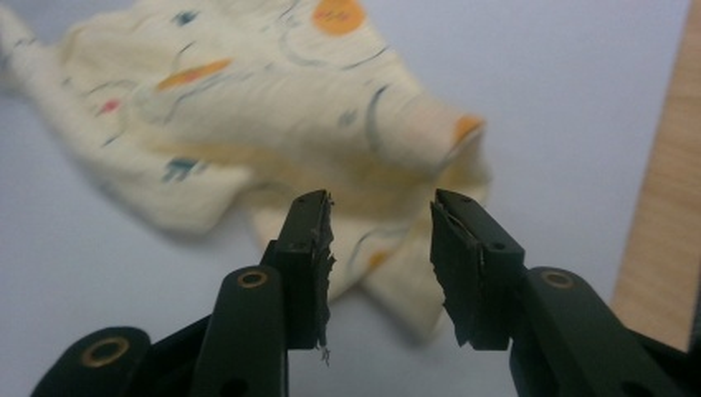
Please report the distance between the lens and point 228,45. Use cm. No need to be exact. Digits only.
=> 22
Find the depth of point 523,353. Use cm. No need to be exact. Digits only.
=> 6
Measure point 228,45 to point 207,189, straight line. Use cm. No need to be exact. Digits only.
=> 11
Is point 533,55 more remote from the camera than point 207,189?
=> yes
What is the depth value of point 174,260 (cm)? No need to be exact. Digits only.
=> 17
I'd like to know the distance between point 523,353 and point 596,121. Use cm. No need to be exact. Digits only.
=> 17
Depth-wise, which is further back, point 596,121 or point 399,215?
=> point 596,121
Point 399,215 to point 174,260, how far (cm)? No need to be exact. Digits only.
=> 11
